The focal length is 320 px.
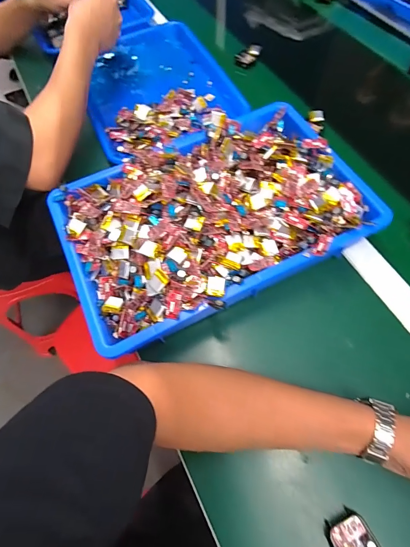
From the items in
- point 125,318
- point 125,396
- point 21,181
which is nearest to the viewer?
point 125,396

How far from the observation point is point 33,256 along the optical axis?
2.198 ft

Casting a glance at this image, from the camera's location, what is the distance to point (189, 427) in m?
0.292

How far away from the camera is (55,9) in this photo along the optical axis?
1.885 feet

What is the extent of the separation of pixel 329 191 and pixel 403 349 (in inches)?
8.09

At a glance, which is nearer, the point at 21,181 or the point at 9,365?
the point at 21,181

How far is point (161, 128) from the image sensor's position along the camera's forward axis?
51.6 cm

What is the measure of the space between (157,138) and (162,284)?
0.285 meters

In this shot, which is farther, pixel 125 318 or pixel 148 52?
pixel 148 52

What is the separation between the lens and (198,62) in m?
0.606

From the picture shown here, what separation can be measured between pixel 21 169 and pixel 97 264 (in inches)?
7.09

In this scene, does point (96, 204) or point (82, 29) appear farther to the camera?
point (82, 29)

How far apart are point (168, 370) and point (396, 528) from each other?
0.273 m

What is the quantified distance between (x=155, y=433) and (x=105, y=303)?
14.9 centimetres

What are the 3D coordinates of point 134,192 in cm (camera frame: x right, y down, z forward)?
(-8.5, -9.7, 38.6)

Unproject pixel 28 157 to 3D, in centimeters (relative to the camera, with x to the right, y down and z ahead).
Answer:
(-23.5, -15.4, 42.5)

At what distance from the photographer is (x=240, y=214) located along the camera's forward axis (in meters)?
0.388

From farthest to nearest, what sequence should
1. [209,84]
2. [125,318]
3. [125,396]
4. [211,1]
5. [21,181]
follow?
[211,1] > [209,84] > [21,181] > [125,318] > [125,396]

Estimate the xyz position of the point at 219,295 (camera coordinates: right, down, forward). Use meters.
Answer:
(0.015, 0.024, 0.340)

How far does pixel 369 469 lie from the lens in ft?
1.135

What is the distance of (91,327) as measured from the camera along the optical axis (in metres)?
0.338

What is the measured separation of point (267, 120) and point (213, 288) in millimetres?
280
